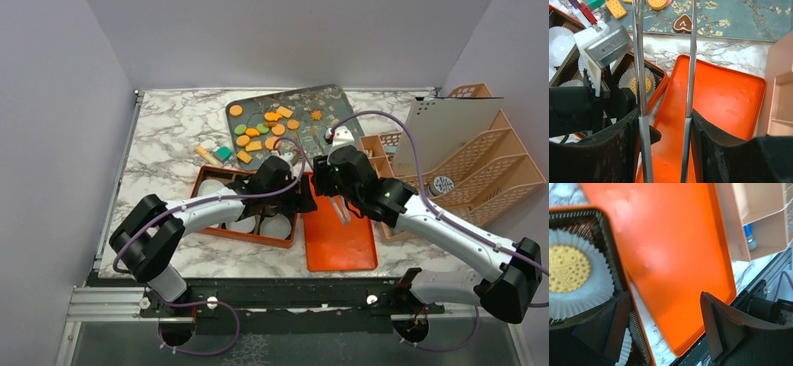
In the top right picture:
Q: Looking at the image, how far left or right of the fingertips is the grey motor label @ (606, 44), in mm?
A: left 57
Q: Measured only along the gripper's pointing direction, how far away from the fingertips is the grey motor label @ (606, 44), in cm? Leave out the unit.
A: 4.6
